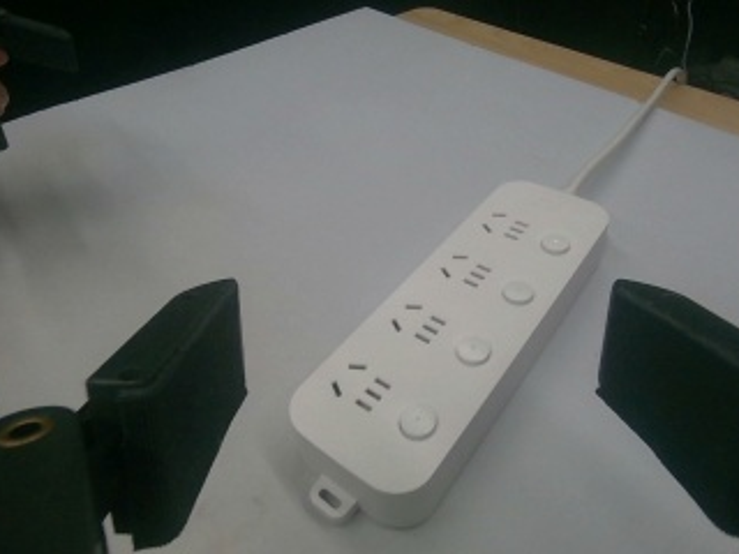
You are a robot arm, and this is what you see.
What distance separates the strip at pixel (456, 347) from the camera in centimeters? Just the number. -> 21.8
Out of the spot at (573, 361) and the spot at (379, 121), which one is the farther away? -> spot at (379, 121)
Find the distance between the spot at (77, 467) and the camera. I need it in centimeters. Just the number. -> 5.4
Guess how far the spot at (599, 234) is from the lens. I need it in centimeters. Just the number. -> 26.4
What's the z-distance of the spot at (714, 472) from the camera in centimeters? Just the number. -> 7.3
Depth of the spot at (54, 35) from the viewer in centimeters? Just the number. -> 31.6
